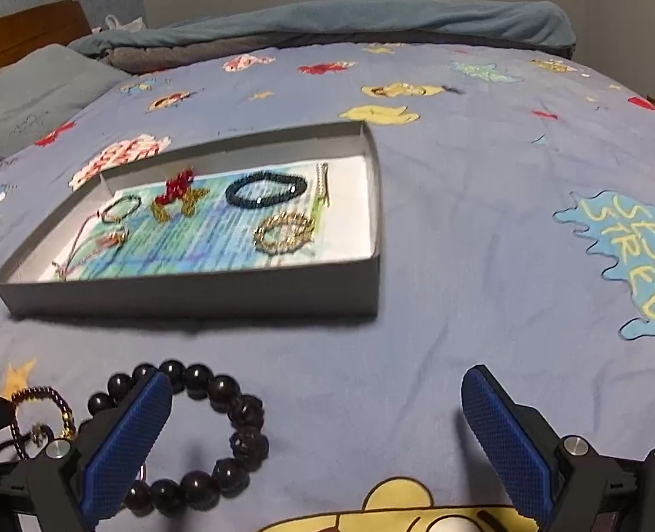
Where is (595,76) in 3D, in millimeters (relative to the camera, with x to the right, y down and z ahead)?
(670, -472, 621)

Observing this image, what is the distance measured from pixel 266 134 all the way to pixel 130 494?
0.961 ft

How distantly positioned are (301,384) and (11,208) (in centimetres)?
53.7

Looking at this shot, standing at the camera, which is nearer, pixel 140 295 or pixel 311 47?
pixel 140 295

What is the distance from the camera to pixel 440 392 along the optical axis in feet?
0.443

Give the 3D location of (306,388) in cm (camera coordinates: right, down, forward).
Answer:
(-0.9, 5.2, 14.8)

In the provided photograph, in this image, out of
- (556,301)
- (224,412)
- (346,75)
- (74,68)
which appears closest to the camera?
(224,412)

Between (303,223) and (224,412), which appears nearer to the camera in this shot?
(224,412)

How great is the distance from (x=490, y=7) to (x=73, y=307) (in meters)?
1.285

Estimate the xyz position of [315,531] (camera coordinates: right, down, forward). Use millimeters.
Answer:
(-3, 95, 104)

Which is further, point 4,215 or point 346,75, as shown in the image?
point 346,75

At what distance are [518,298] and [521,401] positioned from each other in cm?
6.3

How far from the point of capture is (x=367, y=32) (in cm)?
95.9

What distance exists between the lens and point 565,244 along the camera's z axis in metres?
0.198

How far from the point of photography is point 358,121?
11.66 inches

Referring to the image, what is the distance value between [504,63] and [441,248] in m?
0.723

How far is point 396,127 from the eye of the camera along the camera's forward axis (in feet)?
1.221

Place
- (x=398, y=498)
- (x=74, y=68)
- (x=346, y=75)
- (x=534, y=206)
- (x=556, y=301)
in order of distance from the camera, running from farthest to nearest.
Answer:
1. (x=74, y=68)
2. (x=346, y=75)
3. (x=534, y=206)
4. (x=556, y=301)
5. (x=398, y=498)

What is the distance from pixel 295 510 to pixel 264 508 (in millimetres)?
12

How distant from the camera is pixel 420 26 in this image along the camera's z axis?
0.914 metres

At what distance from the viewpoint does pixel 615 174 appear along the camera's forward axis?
0.859 ft

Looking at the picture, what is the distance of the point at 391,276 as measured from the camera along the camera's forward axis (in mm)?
195

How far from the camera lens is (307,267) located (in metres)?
0.155
